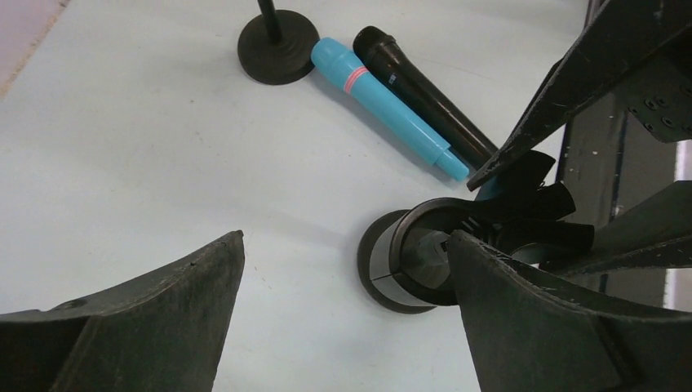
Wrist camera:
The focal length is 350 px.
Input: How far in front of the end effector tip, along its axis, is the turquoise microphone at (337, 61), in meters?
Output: 0.304 meters.
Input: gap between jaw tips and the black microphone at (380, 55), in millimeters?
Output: 324 millimeters.
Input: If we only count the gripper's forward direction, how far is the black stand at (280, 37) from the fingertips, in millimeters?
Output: 361 millimeters.
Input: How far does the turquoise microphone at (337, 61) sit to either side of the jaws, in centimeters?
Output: 1.1 centimeters to the left.
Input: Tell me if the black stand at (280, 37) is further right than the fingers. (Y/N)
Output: N.
